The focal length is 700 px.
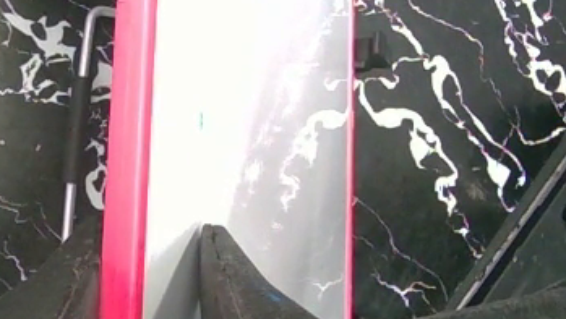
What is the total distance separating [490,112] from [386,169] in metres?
0.086

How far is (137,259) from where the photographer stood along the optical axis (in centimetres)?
11.1

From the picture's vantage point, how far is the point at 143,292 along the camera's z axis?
111 millimetres

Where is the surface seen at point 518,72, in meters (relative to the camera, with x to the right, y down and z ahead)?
(0.148, -0.056, 0.479)

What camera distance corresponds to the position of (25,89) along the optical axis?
327mm

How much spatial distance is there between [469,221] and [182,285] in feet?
1.156

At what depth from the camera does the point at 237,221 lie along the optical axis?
0.167 meters

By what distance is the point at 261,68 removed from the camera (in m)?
0.188

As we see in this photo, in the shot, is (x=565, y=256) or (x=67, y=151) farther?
(x=565, y=256)

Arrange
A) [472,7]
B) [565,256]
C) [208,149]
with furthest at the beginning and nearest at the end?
[565,256] > [472,7] > [208,149]

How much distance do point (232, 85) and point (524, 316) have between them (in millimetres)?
79

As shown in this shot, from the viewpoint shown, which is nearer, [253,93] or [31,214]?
[253,93]

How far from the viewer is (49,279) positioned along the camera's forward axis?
4.01 inches

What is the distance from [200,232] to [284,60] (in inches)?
3.51

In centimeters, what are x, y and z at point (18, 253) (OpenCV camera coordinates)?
(-12.7, 4.6, 32.3)

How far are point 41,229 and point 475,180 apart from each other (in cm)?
27.0

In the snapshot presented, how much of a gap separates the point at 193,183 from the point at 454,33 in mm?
351

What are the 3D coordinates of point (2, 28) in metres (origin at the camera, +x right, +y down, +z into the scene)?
(-0.136, -0.064, 0.322)

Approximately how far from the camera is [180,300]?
0.425 ft

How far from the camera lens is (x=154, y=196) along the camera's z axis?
0.117 m

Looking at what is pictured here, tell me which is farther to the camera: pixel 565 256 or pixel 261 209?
pixel 565 256

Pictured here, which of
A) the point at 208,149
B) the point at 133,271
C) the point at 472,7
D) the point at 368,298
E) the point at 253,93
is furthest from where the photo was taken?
the point at 472,7

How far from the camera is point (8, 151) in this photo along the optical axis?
1.056 feet
